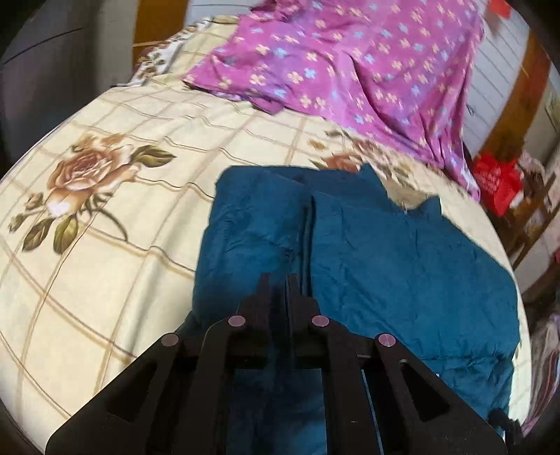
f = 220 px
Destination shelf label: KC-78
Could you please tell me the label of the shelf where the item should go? KC-78
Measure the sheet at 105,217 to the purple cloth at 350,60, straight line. Around 85.7 cm
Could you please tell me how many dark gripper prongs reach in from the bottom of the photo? Two
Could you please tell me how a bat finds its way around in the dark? Many bats use echolocation, making high-pitched calls and listening for the echoes.
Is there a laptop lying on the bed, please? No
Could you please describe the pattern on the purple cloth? It is dotted with small flower or star shapes in pale and blue tones.
